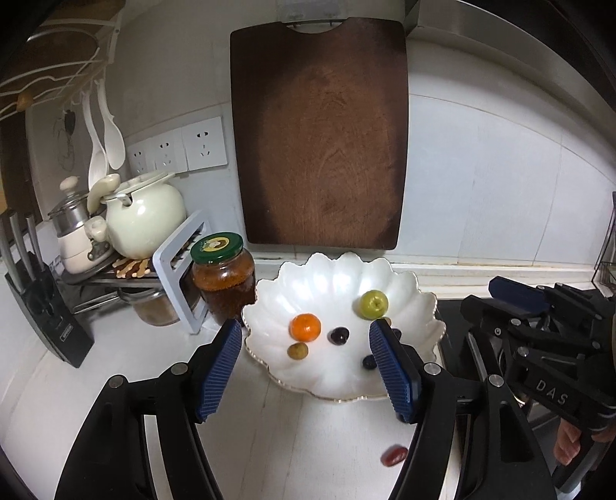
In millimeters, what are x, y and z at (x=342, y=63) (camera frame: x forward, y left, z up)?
(244, -53, 278)

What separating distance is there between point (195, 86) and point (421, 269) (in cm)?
54.7

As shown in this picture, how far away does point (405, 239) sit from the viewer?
41.4 centimetres

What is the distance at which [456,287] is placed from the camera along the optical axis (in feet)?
1.41

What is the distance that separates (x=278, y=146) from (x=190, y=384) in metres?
0.34

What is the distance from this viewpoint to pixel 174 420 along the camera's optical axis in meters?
0.05

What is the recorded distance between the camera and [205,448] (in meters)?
0.21

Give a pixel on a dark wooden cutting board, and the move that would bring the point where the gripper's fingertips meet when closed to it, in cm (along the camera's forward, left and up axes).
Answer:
(319, 134), offset (17.9, -2.1, 21.9)

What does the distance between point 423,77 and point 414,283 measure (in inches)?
13.39

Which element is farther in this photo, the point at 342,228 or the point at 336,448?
the point at 342,228

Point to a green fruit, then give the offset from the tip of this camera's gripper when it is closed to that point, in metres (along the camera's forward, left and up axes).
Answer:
(373,304), offset (0.221, -0.105, -0.032)

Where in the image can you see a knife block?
(42,304)

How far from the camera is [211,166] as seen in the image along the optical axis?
0.38 m

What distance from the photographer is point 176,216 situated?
0.35 metres

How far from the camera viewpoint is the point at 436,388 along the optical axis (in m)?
0.06

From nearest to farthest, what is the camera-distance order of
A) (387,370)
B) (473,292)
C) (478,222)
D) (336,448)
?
(387,370), (336,448), (478,222), (473,292)

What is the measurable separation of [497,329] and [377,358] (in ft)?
0.27

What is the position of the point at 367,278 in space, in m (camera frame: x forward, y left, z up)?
(0.423, -0.113, -0.031)

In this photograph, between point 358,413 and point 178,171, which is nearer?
point 358,413

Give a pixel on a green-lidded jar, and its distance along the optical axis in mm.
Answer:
(223, 277), 321 mm

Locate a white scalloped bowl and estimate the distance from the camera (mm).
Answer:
(408,284), 370 mm

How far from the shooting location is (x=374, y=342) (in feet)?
0.35

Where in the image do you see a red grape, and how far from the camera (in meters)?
[393,454], 0.184 meters
